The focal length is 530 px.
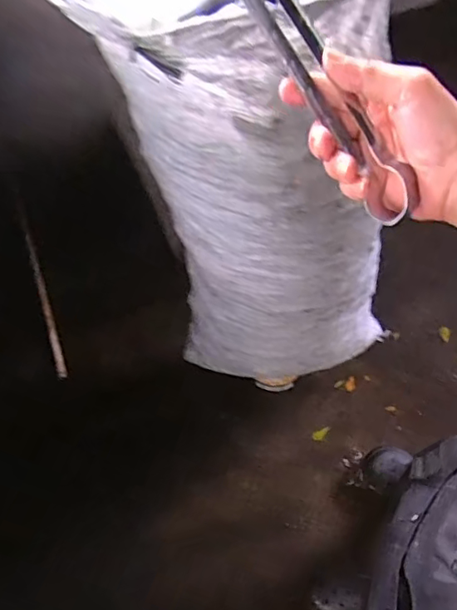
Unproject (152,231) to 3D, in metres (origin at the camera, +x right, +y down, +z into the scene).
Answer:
(-0.268, -0.249, 2.168)

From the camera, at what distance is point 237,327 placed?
3.456 ft

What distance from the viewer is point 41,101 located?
192.6 centimetres

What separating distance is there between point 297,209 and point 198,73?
21.3cm

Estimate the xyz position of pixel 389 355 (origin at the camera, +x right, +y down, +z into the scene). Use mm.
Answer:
(467, 149, 1490)

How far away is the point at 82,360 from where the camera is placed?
198.5 cm

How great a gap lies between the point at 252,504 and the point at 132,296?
98.2 cm

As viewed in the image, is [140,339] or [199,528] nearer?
[199,528]

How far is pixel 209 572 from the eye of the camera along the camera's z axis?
124.6 centimetres

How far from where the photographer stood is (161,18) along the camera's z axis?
2.327 feet

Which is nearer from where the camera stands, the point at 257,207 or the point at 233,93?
the point at 233,93

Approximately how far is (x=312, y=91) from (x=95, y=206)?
1.808 metres

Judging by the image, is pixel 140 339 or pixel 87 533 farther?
pixel 140 339

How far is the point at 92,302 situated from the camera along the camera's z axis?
201.5 cm

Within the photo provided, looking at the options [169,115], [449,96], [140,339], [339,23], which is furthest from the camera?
[140,339]

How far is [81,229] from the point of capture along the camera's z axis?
6.527ft

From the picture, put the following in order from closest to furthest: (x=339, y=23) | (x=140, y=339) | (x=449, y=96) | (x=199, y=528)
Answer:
(x=449, y=96) < (x=339, y=23) < (x=199, y=528) < (x=140, y=339)

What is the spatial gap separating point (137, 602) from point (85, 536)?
20.8cm

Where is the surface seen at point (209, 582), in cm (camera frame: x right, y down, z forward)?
(-5.0, 69.3, 123.9)

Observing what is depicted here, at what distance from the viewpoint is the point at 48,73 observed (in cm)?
187.5

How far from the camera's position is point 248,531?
1294 mm

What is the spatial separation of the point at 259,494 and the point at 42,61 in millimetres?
1427

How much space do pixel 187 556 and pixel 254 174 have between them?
97.0cm
